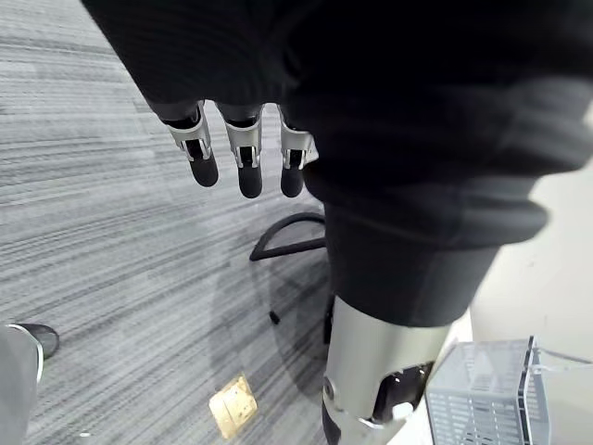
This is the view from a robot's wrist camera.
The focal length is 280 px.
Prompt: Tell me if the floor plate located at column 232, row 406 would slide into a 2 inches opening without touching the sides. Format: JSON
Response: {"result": false}

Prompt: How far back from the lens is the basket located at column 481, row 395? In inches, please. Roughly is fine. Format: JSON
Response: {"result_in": 23}

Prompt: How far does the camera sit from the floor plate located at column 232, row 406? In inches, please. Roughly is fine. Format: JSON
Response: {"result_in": 28}

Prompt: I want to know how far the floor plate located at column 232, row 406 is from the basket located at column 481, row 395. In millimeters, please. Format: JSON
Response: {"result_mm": 580}

